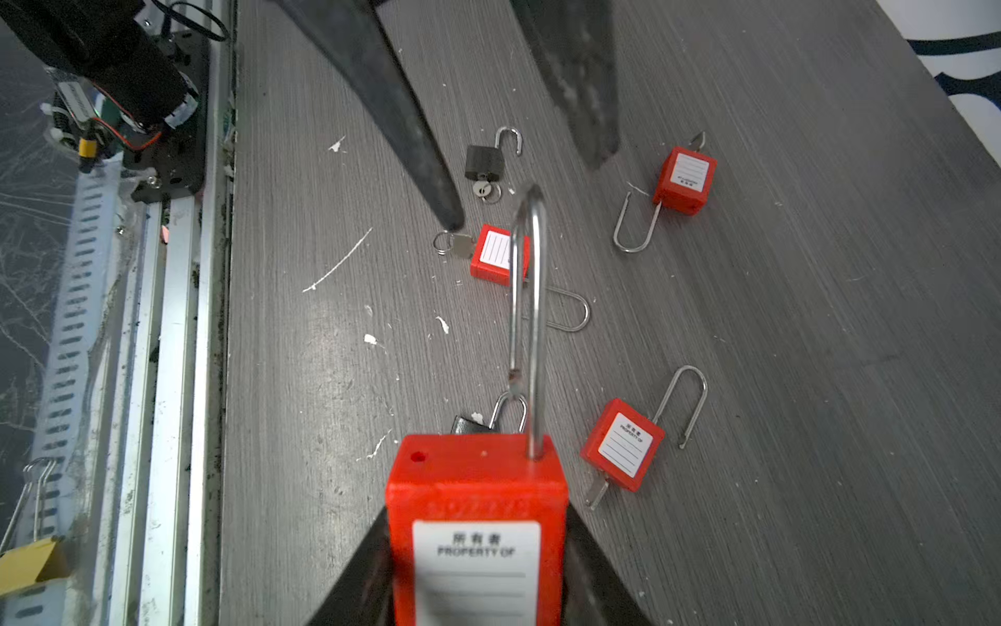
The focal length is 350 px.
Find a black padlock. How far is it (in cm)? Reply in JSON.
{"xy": [485, 159], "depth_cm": 32.4}
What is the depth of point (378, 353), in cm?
28.4
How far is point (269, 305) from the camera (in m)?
0.299
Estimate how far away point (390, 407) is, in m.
0.271
